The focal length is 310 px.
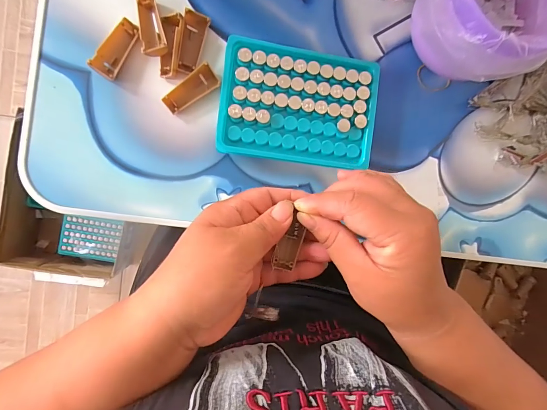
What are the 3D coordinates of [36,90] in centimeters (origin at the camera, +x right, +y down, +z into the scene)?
(-19.2, -9.3, 25.3)

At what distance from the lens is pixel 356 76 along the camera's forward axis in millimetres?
270

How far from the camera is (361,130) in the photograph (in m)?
0.273

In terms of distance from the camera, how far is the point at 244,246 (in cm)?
18.5

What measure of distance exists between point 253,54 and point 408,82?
0.152 m

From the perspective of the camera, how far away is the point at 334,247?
209mm

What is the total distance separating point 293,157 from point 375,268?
124mm

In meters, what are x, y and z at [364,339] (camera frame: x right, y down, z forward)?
(0.070, 0.104, 0.241)

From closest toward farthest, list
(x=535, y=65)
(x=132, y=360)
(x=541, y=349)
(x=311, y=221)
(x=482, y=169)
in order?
(x=132, y=360), (x=311, y=221), (x=535, y=65), (x=482, y=169), (x=541, y=349)

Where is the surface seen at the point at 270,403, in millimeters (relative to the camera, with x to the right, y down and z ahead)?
(-2, 110, 173)

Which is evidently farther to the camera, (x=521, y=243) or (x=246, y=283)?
(x=521, y=243)

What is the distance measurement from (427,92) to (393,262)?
0.667 ft

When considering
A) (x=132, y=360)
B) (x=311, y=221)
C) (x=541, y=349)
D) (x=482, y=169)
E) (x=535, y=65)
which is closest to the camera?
(x=132, y=360)

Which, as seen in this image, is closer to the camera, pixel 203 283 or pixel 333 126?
pixel 203 283

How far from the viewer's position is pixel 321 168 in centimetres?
28.6

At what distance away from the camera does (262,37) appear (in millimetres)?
278

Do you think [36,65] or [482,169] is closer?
[36,65]

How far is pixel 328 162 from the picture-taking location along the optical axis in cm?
27.6

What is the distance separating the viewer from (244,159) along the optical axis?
0.280 m

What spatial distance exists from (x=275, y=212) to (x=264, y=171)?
2.90 inches

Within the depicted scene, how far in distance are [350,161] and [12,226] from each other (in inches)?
27.68

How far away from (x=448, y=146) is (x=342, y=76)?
0.129 meters

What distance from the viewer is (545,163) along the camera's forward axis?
0.314m
